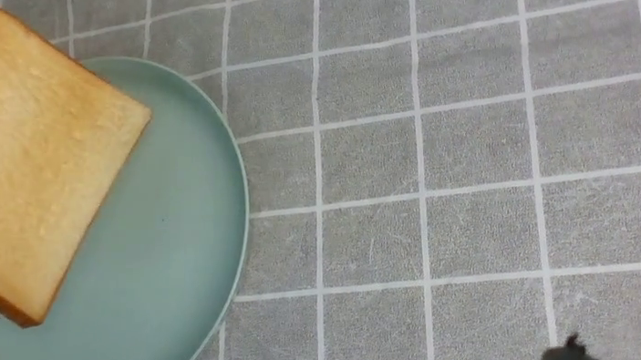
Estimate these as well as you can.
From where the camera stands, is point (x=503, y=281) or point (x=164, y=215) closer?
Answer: point (x=503, y=281)
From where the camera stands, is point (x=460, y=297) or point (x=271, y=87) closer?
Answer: point (x=460, y=297)
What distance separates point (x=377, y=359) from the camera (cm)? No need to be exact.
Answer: 35
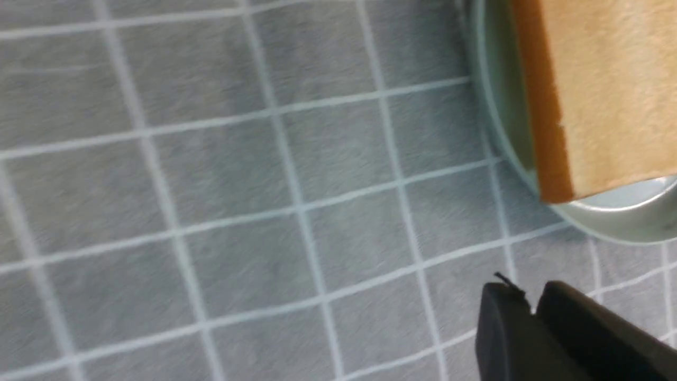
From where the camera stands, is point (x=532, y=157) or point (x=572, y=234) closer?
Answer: point (x=532, y=157)
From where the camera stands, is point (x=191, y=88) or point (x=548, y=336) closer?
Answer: point (x=548, y=336)
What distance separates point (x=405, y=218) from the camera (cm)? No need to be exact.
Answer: 22
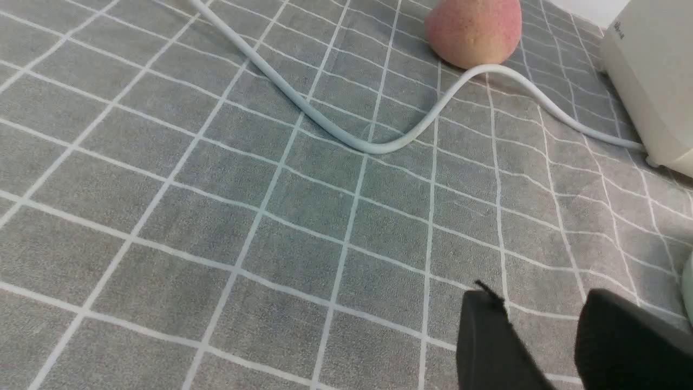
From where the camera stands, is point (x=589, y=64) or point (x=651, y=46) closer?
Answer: point (x=651, y=46)
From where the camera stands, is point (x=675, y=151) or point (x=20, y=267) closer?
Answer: point (x=20, y=267)
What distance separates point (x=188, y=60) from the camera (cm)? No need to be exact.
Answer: 29
